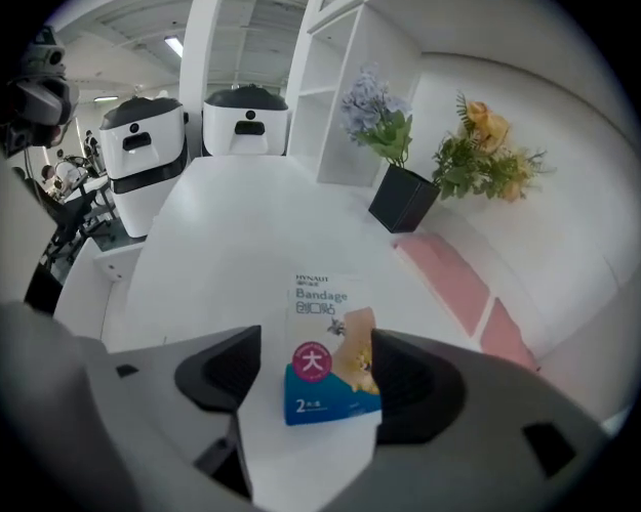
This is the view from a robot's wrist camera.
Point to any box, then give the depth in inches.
(x=329, y=349), 4.7 inches
